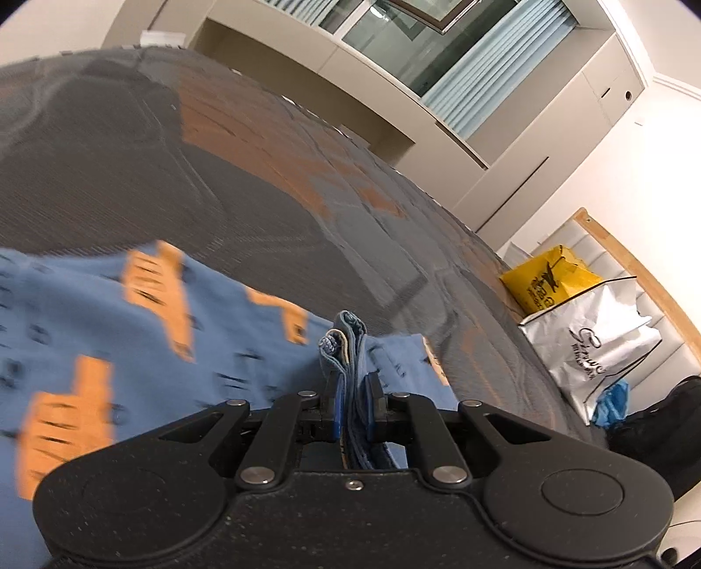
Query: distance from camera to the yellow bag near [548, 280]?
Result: ~0.888 m.
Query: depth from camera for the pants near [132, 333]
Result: ~0.140 m.
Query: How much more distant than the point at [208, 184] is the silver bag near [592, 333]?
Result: ~0.349 m.
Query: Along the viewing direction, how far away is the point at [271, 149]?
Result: ~0.531 m.
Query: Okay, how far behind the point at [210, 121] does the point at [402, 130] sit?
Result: ~1.200 m.
